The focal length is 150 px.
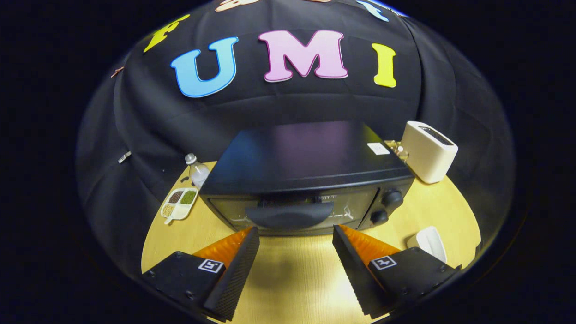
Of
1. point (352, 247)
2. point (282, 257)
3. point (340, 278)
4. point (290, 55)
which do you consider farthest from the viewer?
point (290, 55)

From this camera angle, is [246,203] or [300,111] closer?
[246,203]

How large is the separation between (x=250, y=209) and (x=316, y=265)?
0.647ft

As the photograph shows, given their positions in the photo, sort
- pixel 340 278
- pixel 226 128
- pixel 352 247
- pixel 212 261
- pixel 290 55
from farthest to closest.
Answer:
pixel 226 128
pixel 290 55
pixel 340 278
pixel 352 247
pixel 212 261

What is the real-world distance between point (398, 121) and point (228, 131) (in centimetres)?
92.1

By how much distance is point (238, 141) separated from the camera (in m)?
0.309

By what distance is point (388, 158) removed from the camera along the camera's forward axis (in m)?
0.205

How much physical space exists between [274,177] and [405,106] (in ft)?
2.966

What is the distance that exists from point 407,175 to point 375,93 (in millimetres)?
636

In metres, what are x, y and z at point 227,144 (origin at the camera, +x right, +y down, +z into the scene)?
(-0.298, -0.099, 0.698)

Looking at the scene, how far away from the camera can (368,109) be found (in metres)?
0.629

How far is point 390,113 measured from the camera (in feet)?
2.112

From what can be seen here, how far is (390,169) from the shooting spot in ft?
0.598

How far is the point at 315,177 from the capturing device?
0.620 ft

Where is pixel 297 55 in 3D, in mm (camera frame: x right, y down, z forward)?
(30, -501, 468)

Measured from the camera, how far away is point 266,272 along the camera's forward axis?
227 mm

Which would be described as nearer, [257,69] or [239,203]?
[239,203]

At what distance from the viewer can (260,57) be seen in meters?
0.463

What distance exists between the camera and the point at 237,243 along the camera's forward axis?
10.6 cm

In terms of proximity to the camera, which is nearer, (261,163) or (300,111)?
(261,163)

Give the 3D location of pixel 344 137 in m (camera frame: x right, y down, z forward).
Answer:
(0.107, -0.054, 0.272)

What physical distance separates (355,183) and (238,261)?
0.518 feet

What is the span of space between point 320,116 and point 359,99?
0.222 metres
